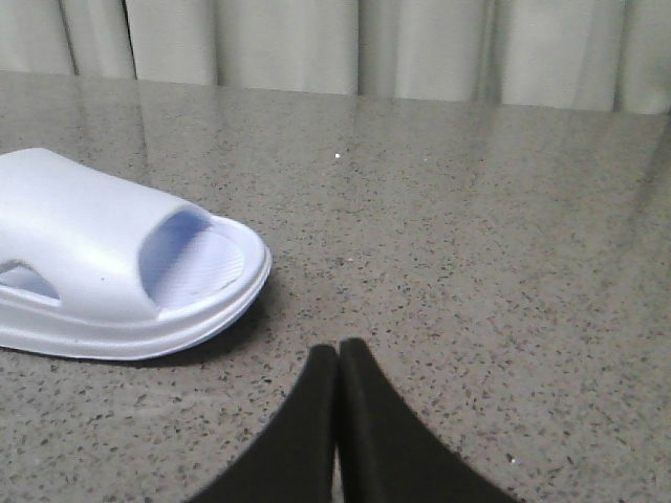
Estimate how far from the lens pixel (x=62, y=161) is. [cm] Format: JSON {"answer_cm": 25.5}
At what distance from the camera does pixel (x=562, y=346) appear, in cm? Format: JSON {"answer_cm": 23.0}
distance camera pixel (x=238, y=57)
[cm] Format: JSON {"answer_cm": 61.0}
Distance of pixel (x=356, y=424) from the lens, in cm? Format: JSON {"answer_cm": 8.0}
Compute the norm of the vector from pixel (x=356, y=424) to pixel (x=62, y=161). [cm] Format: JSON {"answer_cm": 23.4}
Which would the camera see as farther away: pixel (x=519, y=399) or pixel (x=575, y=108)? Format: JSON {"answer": "pixel (x=575, y=108)"}
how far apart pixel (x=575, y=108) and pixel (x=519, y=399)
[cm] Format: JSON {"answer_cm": 49.5}
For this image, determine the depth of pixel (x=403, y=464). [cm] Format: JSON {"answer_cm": 6.8}
